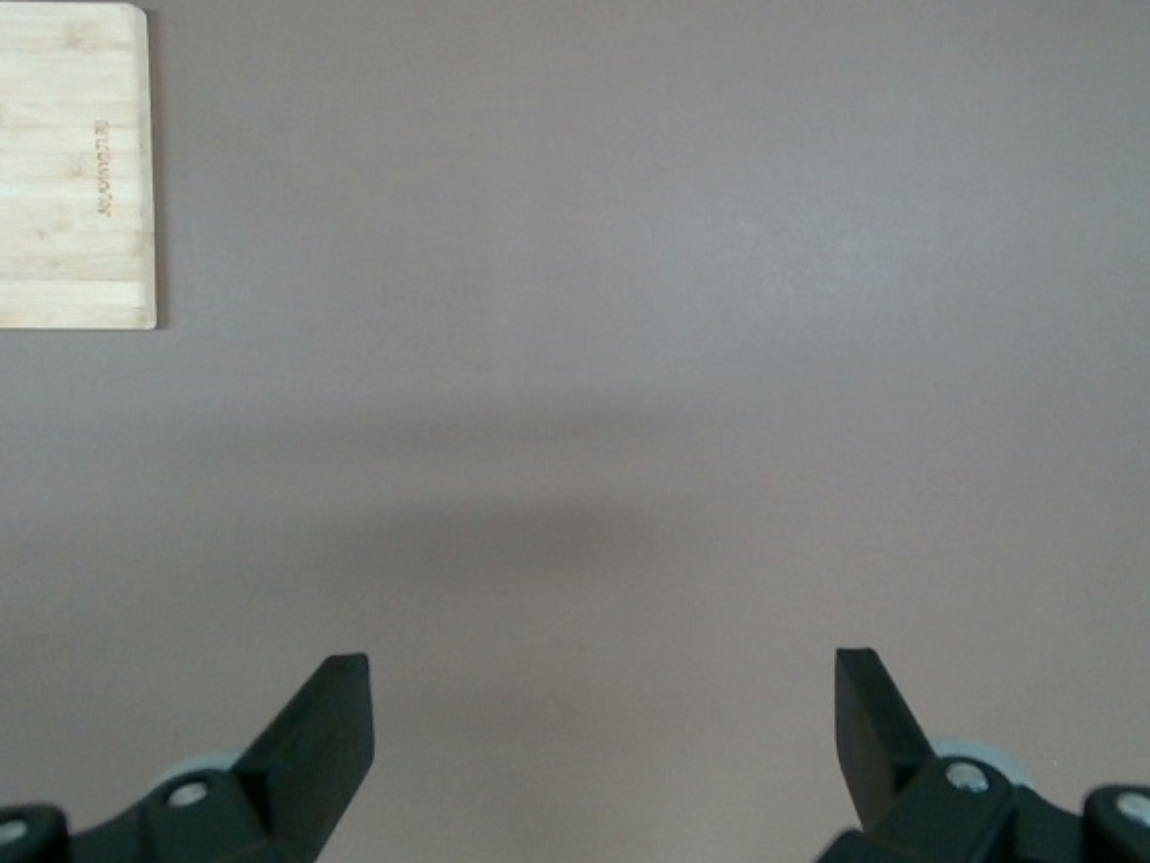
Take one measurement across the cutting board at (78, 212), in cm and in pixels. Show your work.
Actual size ≈ 23.6 cm
Edge pixels: (78, 5), (78, 326)
Size in pixels = 326 - 5 = 321 px
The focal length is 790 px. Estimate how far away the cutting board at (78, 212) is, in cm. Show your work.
Depth = focal length · actual size / size in pixels = 790 · 23.6 / 321 = 58.1 cm
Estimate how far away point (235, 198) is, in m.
0.59
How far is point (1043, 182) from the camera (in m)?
0.58
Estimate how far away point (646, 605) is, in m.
0.61
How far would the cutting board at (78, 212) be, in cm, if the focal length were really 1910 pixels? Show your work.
Depth = focal length · actual size / size in pixels = 1910 · 23.6 / 321 = 140.4 cm
